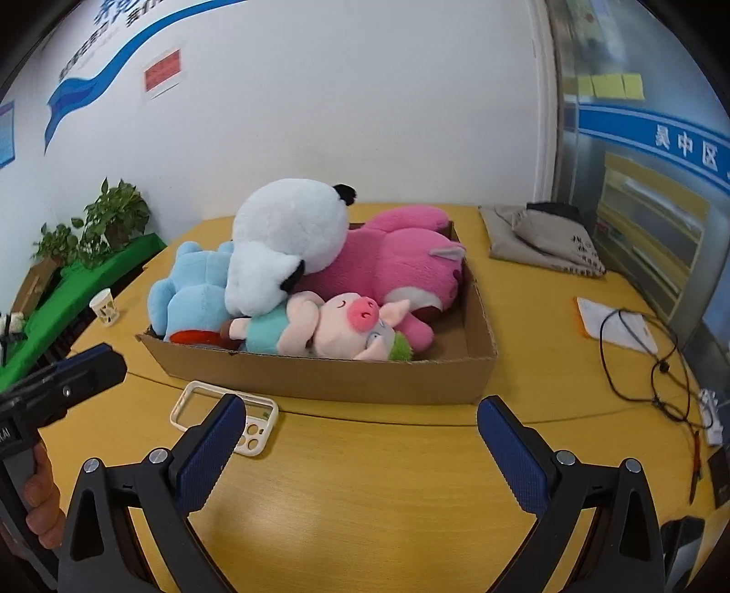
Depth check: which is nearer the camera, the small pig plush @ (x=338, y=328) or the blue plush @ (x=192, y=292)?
small pig plush
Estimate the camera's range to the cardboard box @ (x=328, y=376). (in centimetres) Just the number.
27.4
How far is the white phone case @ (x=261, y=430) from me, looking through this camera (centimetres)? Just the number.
28.2
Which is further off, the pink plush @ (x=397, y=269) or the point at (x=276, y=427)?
pink plush @ (x=397, y=269)
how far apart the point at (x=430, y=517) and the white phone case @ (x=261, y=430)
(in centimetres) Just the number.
20.0
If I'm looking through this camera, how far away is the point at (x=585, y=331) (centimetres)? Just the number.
35.1
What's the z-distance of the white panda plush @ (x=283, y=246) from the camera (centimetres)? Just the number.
29.2
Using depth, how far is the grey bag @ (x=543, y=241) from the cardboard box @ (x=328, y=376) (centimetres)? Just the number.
55.3
